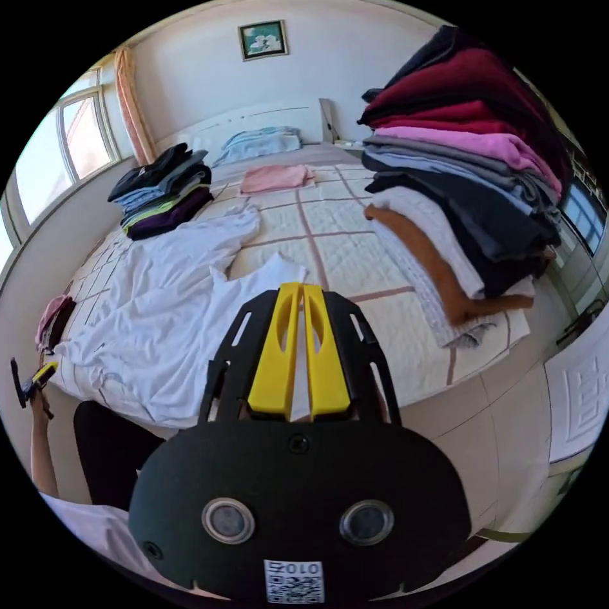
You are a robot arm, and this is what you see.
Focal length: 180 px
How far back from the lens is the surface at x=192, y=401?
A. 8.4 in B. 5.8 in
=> A.
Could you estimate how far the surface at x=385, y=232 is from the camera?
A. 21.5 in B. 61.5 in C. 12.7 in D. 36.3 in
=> C.
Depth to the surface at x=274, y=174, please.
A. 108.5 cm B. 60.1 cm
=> B.
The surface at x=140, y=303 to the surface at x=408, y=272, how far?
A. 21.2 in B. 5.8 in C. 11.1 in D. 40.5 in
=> A.
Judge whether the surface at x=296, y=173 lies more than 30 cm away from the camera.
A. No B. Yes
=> B.
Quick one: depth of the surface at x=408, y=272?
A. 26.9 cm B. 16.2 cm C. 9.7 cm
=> A.
